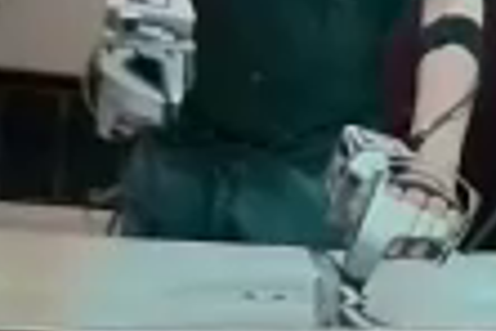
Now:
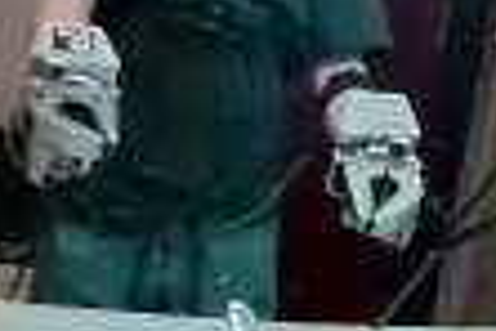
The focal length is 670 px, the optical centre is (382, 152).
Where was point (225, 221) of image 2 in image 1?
[299, 163]
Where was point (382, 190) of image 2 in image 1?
moved
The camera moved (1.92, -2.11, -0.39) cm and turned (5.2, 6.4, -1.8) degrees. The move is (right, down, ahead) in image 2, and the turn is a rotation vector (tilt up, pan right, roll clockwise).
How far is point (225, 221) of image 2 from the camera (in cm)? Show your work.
Match in image 1: (299, 163)
Lens distortion: small
Corrected for the turn = (299, 163) rotated by (-5.2, -6.4, 1.8) degrees = (220, 221)
Disparity in x = 220 - 225 = -5 px, too small to triangulate
Estimated depth: about 101.6 cm
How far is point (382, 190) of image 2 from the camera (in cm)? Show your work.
Match in image 1: it moved, so can't triangulate
Estimated depth: about 79.7 cm
